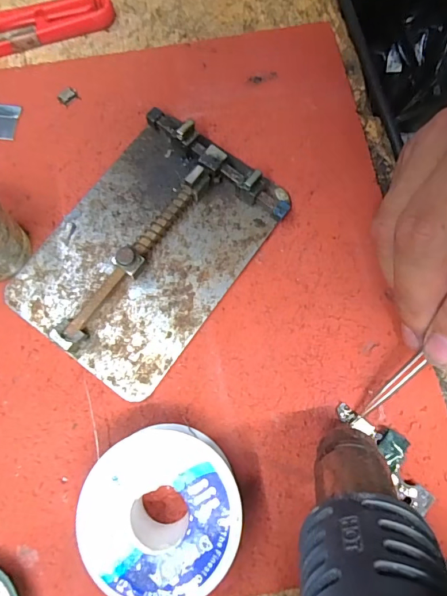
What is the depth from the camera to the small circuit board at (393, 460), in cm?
17.1
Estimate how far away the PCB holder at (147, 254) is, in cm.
18.5
